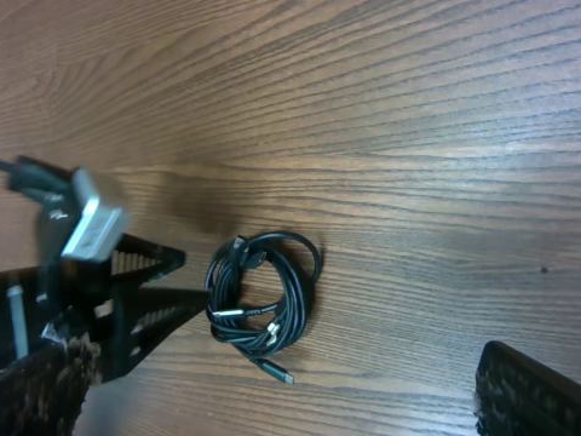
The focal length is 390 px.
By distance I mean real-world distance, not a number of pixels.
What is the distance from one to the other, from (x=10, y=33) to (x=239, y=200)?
16.74 inches

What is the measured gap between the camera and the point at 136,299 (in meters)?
0.25

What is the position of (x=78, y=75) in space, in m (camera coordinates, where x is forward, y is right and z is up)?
(0.440, -0.241, 0.161)

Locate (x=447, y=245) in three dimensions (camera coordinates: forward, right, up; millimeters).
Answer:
(258, 103, -18)

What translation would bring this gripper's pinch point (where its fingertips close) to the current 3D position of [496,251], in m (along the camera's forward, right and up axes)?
(0.148, 0.128, 0.014)

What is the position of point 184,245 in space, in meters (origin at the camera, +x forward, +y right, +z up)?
(0.380, -0.102, -0.026)

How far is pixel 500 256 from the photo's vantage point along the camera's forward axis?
0.24 meters

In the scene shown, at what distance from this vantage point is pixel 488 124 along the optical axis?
23.9cm

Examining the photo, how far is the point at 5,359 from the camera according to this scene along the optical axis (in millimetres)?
224

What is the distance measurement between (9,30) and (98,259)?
0.46m

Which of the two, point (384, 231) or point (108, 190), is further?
point (384, 231)

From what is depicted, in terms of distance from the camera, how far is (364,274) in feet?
0.95

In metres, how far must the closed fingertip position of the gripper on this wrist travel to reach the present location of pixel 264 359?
0.25

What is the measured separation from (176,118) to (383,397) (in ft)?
0.98

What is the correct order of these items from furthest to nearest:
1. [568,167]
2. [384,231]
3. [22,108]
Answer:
[22,108]
[384,231]
[568,167]

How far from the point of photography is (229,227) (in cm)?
34.9

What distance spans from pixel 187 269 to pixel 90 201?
180mm

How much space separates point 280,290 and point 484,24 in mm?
236

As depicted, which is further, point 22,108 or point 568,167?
point 22,108

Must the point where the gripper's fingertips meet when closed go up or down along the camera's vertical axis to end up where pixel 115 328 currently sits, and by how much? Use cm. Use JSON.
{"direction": "down", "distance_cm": 3.5}

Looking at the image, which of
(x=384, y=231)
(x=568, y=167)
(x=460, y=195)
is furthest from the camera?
(x=384, y=231)

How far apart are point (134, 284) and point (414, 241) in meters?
0.21

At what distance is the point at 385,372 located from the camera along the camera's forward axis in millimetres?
288

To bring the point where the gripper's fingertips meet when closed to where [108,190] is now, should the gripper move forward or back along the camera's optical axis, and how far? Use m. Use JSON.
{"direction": "forward", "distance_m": 0.128}

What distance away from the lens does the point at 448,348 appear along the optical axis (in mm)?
264

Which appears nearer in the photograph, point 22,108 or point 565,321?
point 565,321

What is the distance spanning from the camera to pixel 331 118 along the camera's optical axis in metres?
0.29
